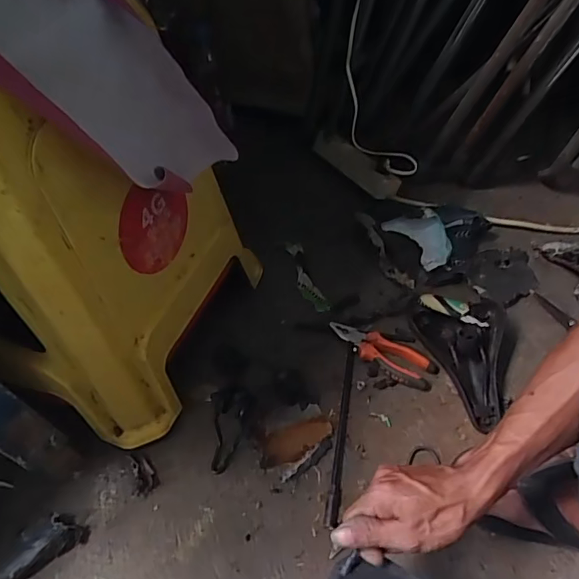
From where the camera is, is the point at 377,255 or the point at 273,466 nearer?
the point at 273,466

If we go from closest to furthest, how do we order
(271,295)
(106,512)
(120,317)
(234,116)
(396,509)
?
1. (396,509)
2. (120,317)
3. (106,512)
4. (271,295)
5. (234,116)

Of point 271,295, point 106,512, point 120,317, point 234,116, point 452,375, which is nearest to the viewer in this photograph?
point 120,317

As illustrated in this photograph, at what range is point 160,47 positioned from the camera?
0.45 meters

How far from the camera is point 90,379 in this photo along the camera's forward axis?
0.57 meters

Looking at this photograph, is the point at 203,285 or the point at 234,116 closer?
the point at 203,285

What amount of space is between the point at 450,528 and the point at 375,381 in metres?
0.31

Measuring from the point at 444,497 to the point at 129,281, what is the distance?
38.1 cm

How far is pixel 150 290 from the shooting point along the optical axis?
57.4 centimetres

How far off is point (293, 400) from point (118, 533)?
27.8 centimetres

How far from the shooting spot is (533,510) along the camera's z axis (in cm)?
56.4

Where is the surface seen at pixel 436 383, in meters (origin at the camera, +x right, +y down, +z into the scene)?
(0.211, 0.134, 0.703)

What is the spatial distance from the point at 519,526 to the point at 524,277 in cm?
41.8

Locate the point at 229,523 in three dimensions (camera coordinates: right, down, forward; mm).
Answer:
(-75, 290, 607)

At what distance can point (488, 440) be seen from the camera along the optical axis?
1.460ft

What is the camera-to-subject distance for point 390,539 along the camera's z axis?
0.42m

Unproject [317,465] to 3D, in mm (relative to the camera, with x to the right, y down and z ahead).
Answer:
(36, 231, 642)

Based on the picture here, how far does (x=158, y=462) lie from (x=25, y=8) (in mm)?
531

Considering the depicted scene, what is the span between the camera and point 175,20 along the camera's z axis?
3.230 feet

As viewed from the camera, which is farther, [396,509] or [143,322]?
[143,322]

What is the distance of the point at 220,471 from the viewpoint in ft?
2.12

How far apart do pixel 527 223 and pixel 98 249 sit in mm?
753

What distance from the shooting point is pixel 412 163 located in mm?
849
